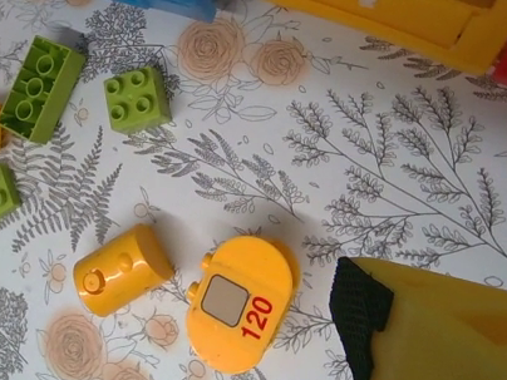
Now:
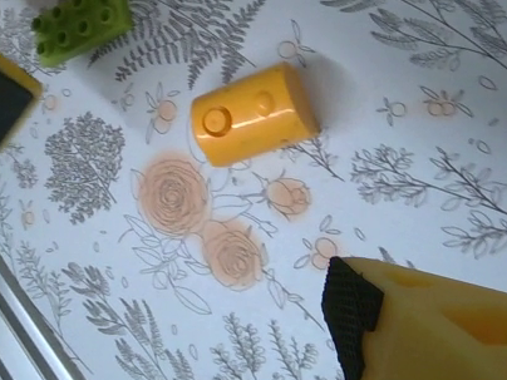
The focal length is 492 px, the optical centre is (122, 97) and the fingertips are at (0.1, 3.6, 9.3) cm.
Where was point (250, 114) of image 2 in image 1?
[117, 272]
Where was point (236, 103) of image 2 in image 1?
[105, 264]
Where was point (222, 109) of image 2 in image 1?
[96, 271]
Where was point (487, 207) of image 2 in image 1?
[293, 312]
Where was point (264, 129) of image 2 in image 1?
[129, 283]
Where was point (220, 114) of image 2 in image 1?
[94, 276]
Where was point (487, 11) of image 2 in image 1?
[263, 168]
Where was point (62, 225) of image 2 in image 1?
out of view
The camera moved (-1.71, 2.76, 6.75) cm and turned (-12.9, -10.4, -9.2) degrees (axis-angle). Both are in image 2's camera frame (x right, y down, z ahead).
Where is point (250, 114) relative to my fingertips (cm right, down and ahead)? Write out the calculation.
Match in image 1: (117, 272)
Lens distortion: small
Corrected for the turn = (117, 272) rotated by (12.9, 10.4, 9.2) degrees = (187, 160)
Parallax in x = 187 − 250 = -63 px
Pixels from centre = 187 − 122 = 65 px
Depth = (focal length × move right − pixels from centre × move ahead) ÷ parallax = (492 × (-1.71) − 65 × 6.75) ÷ (-63) = (-841.32 − 438.75) ÷ (-63) = -1280.07 ÷ (-63) = 20.3 cm
Right of the camera = (x − centre x) × depth ÷ focal length = (250 − 122) × 20.3 ÷ 492 = 5.3 cm
Down from the camera = (y − centre y) × depth ÷ focal length = (114 − 97) × 20.3 ÷ 492 = 0.7 cm
From the fingertips = (right, down, depth) − fingertips = (5.3, 0.7, 20.3) − (0.1, 3.6, 9.3) = (5.2, -2.9, 11.0) cm
Between the fingers? no
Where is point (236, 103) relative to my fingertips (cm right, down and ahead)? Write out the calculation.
Match in image 1: (105, 264)
Lens distortion: small
Corrected for the turn = (105, 264) rotated by (12.9, 10.4, 9.2) degrees = (177, 151)
Parallax in x = 177 − 236 = -59 px
Pixels from centre = 177 − 122 = 55 px
Depth = (focal length × move right − pixels from centre × move ahead) ÷ parallax = (492 × (-1.71) − 55 × 6.75) ÷ (-59) = (-841.32 − 371.25) ÷ (-59) = -1212.57 ÷ (-59) = 20.6 cm
Right of the camera = (x − centre x) × depth ÷ focal length = (236 − 122) × 20.6 ÷ 492 = 4.8 cm
Down from the camera = (y − centre y) × depth ÷ focal length = (103 − 97) × 20.6 ÷ 492 = 0.3 cm
From the fingertips = (right, down, depth) − fingertips = (4.8, 0.3, 20.6) − (0.1, 3.6, 9.3) = (4.7, -3.3, 11.3) cm
Between the fingers? no
